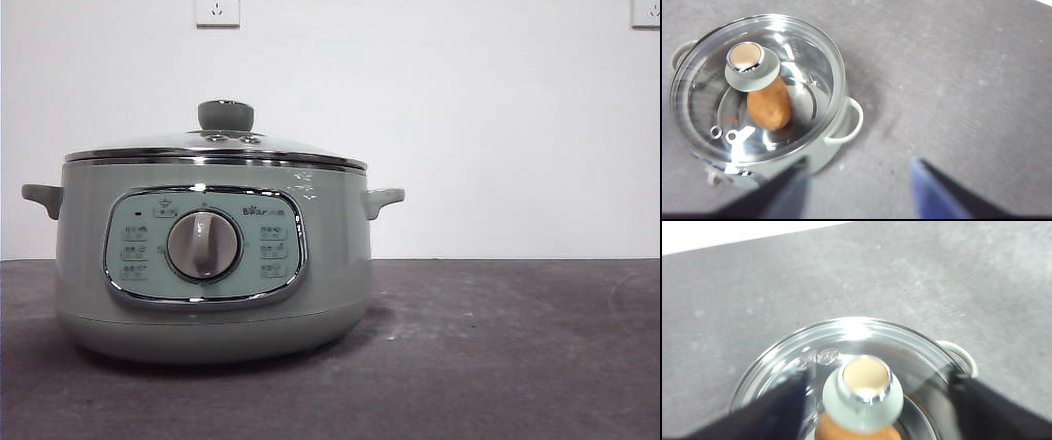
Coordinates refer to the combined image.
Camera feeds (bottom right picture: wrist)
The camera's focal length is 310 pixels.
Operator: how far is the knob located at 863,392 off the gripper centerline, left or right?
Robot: Left by 0.012 m
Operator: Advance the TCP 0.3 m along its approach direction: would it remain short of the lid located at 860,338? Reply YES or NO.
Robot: NO
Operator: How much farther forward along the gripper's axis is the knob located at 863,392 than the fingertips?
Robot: About 0.097 m
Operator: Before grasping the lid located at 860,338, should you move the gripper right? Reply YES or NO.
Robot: NO
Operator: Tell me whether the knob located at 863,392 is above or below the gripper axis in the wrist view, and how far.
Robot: Down by 0.074 m
